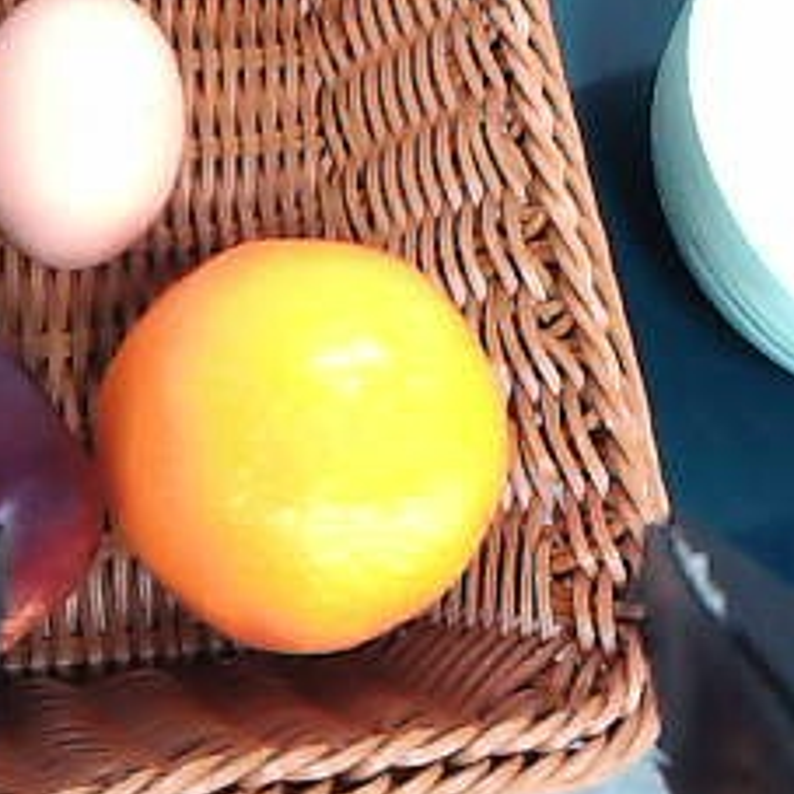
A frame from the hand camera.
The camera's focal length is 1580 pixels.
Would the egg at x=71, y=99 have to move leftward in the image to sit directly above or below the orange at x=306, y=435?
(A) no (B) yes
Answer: (A) no
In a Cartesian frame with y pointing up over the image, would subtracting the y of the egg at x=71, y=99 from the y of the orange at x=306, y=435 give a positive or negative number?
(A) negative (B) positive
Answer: (A) negative
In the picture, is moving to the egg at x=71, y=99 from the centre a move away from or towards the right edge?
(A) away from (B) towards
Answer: (A) away from
